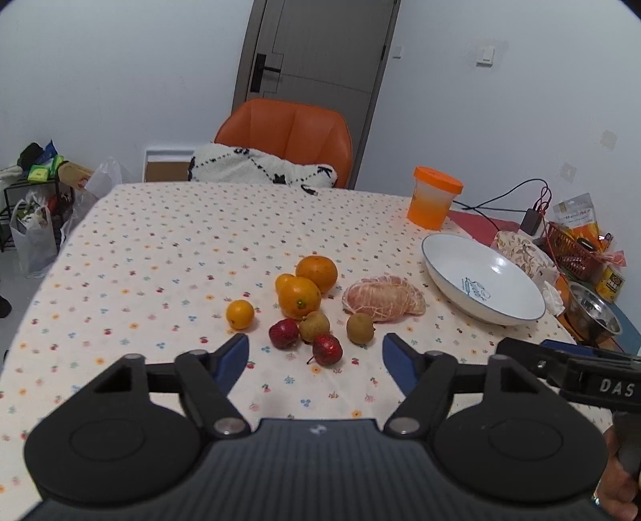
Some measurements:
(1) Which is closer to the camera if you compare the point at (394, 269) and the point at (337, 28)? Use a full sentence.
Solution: In the depth comparison of the point at (394, 269) and the point at (337, 28), the closer one is the point at (394, 269).
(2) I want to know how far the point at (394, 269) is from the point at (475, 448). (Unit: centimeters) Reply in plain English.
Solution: Straight-line distance, the point at (394, 269) to the point at (475, 448): 36.0 centimeters.
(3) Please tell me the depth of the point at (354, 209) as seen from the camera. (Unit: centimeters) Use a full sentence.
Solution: The camera's distance to the point at (354, 209) comes out to 55.6 centimeters.
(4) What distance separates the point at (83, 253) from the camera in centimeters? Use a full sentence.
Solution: Seen from the camera, the point at (83, 253) lies at a depth of 28.0 centimeters.
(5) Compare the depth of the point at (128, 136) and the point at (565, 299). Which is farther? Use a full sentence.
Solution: Looking at the point at (128, 136) and the point at (565, 299), the one further back is the point at (128, 136).
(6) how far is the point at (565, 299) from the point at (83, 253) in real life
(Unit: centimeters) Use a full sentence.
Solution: The distance separating the point at (83, 253) and the point at (565, 299) is roughly 80.8 centimeters.
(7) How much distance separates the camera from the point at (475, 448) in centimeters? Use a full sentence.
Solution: The picture puts the point at (475, 448) at a depth of 4.7 centimeters.
